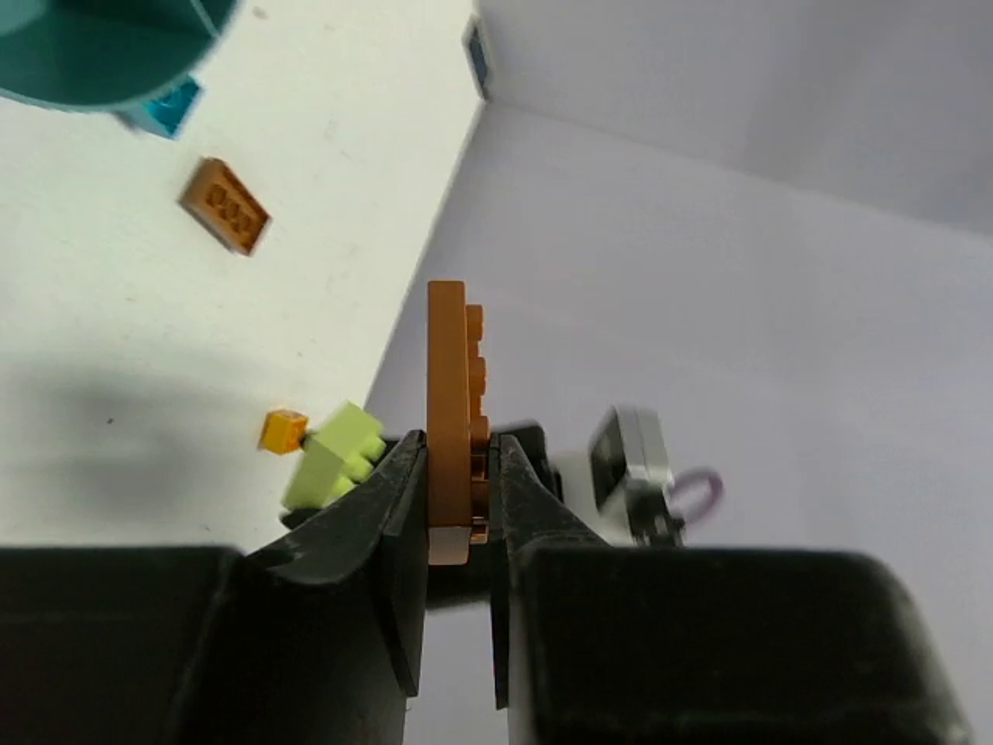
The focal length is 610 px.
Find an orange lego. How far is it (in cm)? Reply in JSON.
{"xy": [219, 200], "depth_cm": 36.3}
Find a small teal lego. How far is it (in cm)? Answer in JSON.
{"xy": [163, 115], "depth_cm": 29.0}
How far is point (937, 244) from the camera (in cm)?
69.5
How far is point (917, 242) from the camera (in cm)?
69.8
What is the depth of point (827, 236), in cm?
71.4
